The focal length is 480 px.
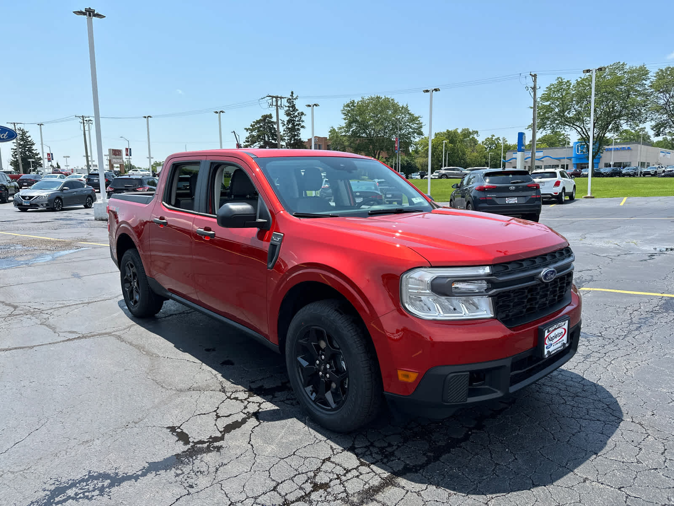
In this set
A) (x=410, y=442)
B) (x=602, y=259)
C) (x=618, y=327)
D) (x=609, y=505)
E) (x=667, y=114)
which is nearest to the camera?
(x=609, y=505)

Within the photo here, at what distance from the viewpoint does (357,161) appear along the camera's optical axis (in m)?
4.32

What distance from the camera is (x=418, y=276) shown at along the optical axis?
2533mm

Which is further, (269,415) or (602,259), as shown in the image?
(602,259)

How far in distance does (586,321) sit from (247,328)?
3.69 meters

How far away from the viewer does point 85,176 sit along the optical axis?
135ft

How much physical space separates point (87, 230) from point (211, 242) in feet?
44.2

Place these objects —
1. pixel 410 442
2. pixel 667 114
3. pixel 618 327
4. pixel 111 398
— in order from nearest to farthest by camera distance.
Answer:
pixel 410 442
pixel 111 398
pixel 618 327
pixel 667 114

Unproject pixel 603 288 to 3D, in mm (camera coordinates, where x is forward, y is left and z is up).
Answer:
(6555, -3654, -488)

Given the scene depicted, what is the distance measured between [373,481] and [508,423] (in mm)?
1100

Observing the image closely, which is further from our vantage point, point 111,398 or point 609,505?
point 111,398

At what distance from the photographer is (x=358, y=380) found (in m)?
2.75

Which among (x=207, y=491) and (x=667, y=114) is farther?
(x=667, y=114)

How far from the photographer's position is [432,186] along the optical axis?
46.6 meters

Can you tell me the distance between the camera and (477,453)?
2.84 meters

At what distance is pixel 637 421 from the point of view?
3168 millimetres

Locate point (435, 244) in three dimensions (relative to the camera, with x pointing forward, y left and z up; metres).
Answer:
(2.68, -0.55, 0.05)

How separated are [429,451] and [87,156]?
87655 millimetres

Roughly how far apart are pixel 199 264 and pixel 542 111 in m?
72.3

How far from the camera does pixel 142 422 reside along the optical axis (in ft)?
10.7

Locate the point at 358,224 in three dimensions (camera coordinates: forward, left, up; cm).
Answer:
(311, -14, 19)

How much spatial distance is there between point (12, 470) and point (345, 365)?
2.00 metres

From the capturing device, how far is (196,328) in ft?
17.5
